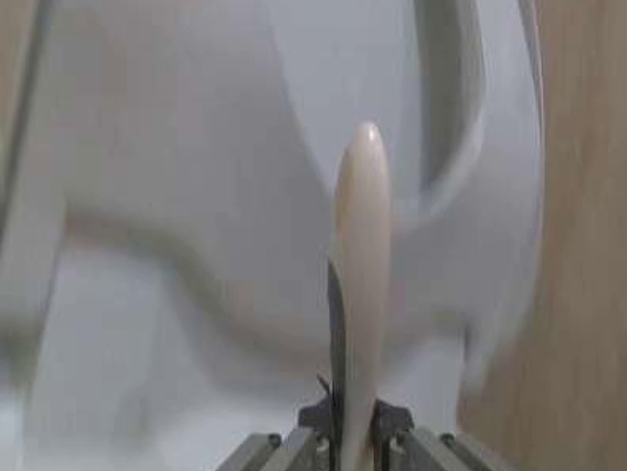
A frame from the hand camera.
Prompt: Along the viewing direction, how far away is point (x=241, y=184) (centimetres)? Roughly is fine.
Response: 29 centimetres

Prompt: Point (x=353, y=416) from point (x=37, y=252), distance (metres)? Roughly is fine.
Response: 0.17 metres

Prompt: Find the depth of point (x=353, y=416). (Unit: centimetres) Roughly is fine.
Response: 17 centimetres

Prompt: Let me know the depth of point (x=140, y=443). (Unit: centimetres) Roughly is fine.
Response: 29 centimetres

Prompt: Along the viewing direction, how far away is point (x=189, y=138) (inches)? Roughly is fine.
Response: 11 inches

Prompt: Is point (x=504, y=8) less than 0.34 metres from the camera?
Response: nope

